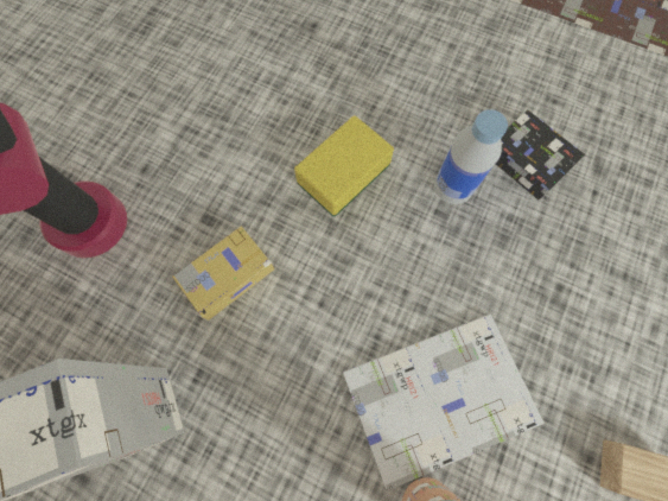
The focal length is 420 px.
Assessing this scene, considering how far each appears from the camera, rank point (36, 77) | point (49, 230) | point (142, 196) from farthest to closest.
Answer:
point (36, 77), point (142, 196), point (49, 230)

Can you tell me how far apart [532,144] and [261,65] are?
37.1 centimetres

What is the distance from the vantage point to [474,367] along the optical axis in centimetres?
45.7

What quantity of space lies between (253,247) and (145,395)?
7.16 inches

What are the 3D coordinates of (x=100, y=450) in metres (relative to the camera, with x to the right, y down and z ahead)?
(-0.160, 0.136, 0.291)

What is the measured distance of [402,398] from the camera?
0.448m

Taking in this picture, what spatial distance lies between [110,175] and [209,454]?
1.169 feet

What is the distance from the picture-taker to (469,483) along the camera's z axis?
43.3 centimetres

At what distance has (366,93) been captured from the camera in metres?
0.573

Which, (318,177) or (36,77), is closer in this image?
(318,177)

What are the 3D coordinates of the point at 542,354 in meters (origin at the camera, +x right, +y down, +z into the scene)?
(0.231, 0.114, 0.470)

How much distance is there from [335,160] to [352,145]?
0.030m

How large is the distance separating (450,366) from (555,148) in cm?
29.0

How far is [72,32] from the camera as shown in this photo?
0.606m

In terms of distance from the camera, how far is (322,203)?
0.512 metres

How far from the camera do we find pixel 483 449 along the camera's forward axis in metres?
0.433

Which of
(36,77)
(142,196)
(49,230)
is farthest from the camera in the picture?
(36,77)

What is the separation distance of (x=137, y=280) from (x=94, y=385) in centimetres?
20.1

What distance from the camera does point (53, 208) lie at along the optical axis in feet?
1.379

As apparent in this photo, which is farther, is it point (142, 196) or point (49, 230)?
point (142, 196)

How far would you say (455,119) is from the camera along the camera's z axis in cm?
56.0

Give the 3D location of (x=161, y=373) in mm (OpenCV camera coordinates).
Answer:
(-181, 129, 448)
